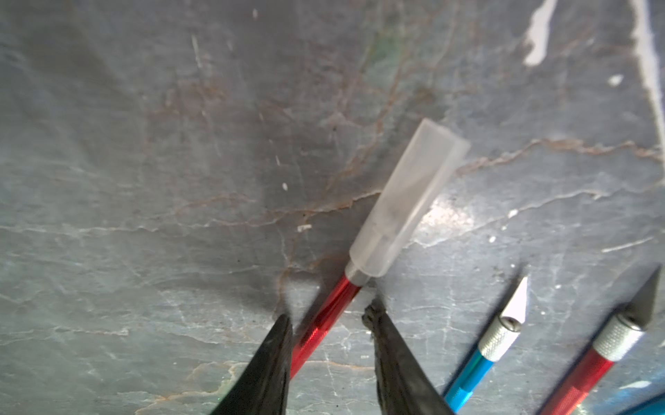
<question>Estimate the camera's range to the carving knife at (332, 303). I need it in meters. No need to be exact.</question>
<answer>0.08</answer>
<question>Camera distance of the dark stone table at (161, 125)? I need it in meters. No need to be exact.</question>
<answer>0.06</answer>
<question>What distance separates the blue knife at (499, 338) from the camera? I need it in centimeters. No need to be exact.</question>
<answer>9</answer>
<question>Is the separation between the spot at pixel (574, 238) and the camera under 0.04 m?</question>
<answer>No.</answer>
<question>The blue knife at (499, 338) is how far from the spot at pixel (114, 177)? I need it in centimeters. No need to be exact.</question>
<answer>14</answer>
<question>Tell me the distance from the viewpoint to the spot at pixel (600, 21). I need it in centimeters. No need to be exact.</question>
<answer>5</answer>
